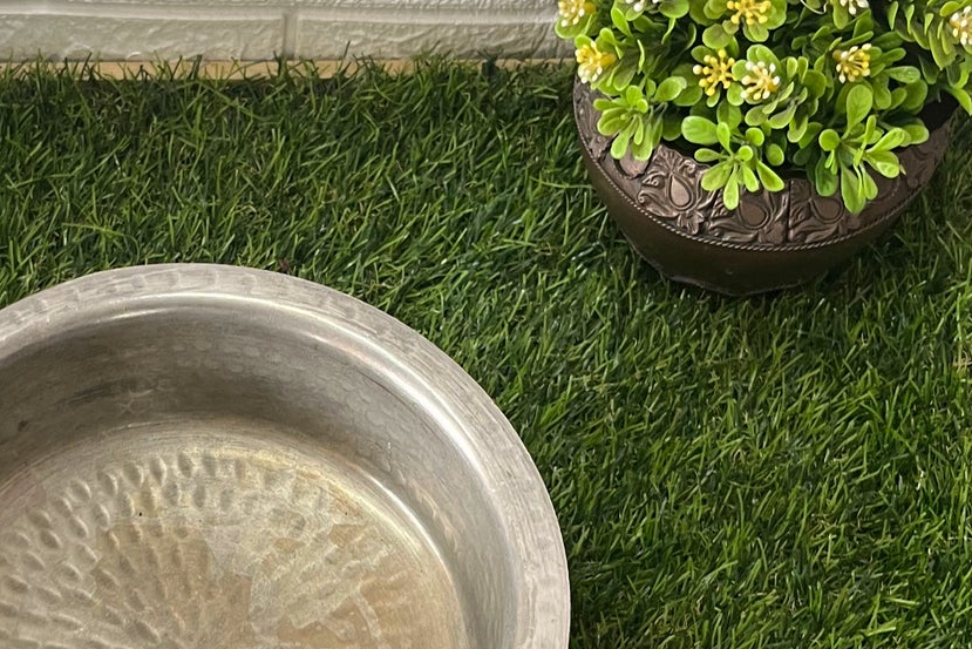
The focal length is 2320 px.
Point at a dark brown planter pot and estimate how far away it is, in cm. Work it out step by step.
Position in the image: (754, 222)
Endpoints: (602, 202), (898, 218)
Apparent size = sqrt((898 - 602)^2 + (218 - 202)^2) = 296 px
True size ≈ 11.2 cm
Distance from the camera = focal length * true size / apparent size = 2320 * 11.2 / 296 = 87.8 cm
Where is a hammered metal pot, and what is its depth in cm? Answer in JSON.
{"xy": [182, 619], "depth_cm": 81.4}
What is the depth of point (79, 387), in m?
0.837
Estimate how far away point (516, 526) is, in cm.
75.9
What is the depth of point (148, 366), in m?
0.837
